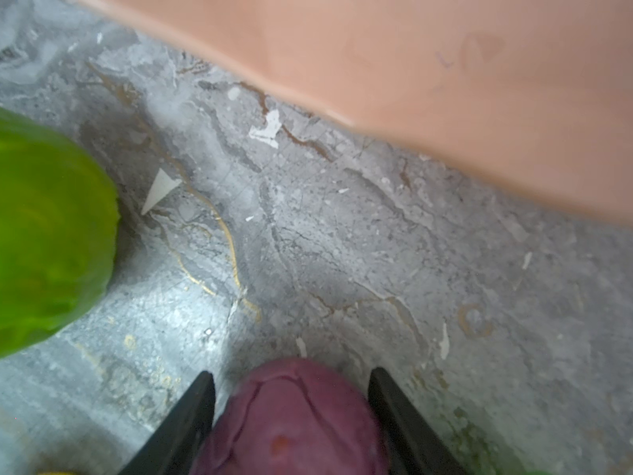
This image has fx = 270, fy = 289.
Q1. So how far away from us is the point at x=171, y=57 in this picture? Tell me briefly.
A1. Depth: 9.8cm.

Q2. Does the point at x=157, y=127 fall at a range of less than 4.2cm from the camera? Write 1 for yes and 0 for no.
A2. 0

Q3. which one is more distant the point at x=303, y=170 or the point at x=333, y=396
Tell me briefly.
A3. The point at x=303, y=170 is farther.

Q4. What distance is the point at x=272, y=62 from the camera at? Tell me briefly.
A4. About 10.1cm from the camera.

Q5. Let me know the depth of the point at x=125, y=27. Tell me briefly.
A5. 9.6cm or so.

